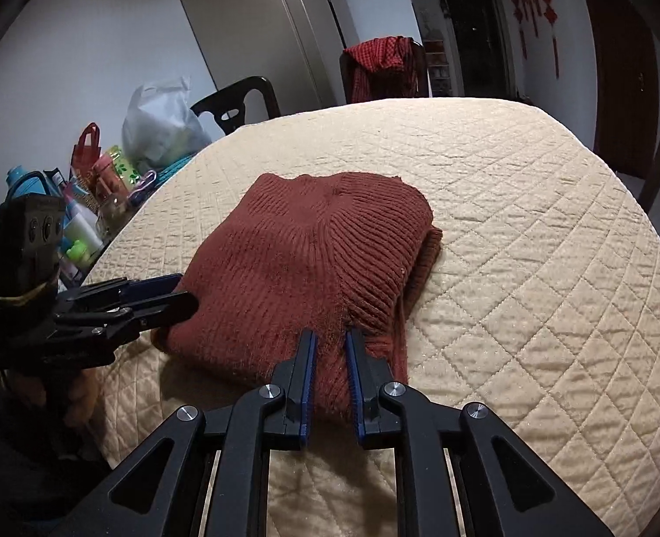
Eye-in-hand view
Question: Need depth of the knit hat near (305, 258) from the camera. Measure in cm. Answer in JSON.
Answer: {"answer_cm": 15.6}

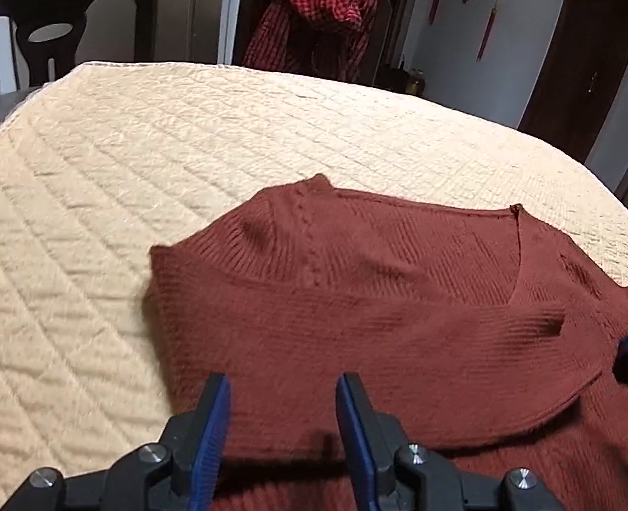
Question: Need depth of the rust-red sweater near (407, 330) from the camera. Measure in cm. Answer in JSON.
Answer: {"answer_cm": 17.8}

